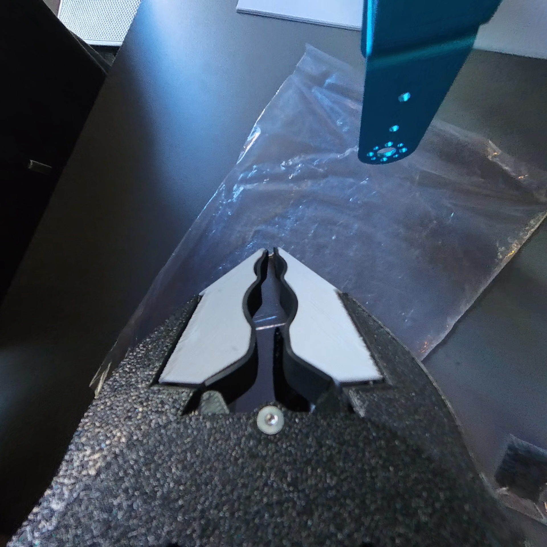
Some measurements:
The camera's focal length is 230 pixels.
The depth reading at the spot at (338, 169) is 15.1 centimeters.
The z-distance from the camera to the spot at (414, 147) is 10.6 centimeters.
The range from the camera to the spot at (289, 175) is 15.7 centimeters.
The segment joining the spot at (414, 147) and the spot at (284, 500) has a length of 13.4 centimeters.
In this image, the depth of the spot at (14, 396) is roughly 19.9 centimeters.
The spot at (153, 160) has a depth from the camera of 17.7 centimeters.
